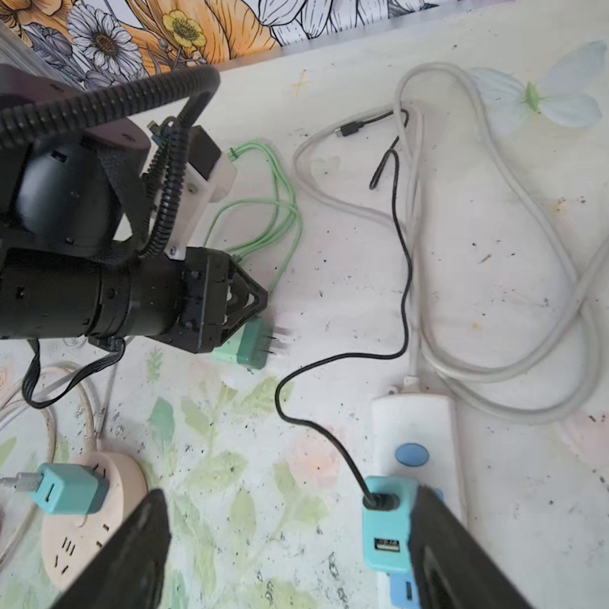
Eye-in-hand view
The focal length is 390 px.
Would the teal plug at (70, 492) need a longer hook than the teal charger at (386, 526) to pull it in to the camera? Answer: Yes
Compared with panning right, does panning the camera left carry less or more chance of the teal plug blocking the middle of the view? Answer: More
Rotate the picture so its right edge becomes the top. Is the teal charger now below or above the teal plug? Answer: Above
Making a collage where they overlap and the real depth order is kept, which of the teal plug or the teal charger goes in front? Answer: The teal charger
